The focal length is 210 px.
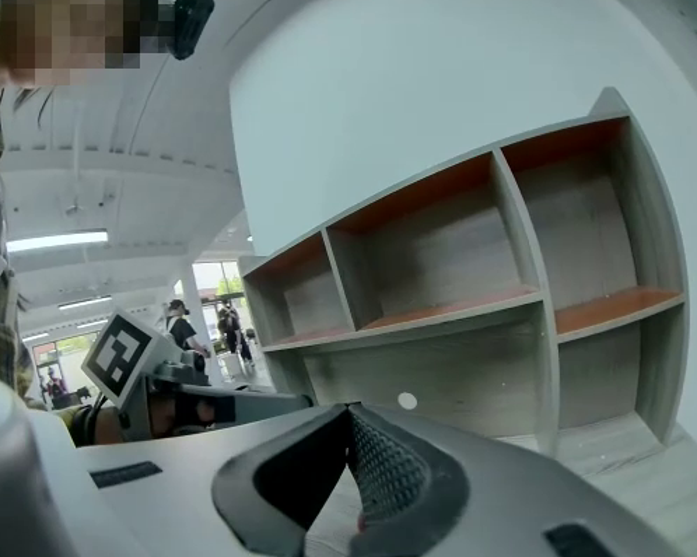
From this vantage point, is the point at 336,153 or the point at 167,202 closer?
the point at 336,153

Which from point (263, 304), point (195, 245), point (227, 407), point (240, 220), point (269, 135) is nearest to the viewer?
point (227, 407)

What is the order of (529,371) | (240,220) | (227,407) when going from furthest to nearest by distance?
(240,220), (529,371), (227,407)

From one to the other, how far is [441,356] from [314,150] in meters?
0.63

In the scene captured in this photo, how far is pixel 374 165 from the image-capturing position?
471mm

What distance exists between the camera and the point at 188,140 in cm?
149.5

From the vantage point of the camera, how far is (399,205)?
38.3 centimetres

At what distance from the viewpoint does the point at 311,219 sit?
57.4cm

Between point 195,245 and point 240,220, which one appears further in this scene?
point 195,245

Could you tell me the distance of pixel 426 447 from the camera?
57mm

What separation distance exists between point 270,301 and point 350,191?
15.10 inches

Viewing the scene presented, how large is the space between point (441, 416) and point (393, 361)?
0.18 meters

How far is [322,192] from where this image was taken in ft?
1.80

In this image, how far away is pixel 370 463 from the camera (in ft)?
0.24

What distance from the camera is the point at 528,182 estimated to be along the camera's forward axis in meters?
0.32

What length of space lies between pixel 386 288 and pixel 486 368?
280 millimetres

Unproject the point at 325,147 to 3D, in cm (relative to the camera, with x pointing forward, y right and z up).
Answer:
(53.6, -6.3, 36.1)

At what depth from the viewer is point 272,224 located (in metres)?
0.66

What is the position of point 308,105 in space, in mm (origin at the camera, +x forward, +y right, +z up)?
(560, -123, 539)

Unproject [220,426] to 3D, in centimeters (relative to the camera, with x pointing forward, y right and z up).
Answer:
(12.3, -9.8, -10.9)

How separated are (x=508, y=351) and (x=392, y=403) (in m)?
0.31

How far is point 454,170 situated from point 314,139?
439 mm

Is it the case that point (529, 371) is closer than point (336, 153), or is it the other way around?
point (529, 371)
